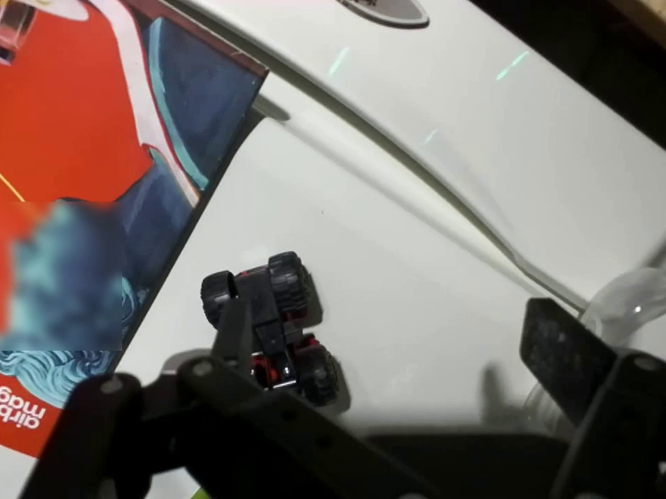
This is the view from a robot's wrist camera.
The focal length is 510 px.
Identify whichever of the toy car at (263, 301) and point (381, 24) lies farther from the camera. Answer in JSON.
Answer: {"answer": "point (381, 24)"}
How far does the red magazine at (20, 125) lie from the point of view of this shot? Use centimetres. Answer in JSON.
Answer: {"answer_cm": 24.5}
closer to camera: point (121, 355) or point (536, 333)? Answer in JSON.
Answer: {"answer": "point (536, 333)"}
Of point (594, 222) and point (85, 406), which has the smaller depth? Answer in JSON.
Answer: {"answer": "point (85, 406)"}
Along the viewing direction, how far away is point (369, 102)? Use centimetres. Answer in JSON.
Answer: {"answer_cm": 28.4}
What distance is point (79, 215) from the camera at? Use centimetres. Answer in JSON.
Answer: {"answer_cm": 26.2}
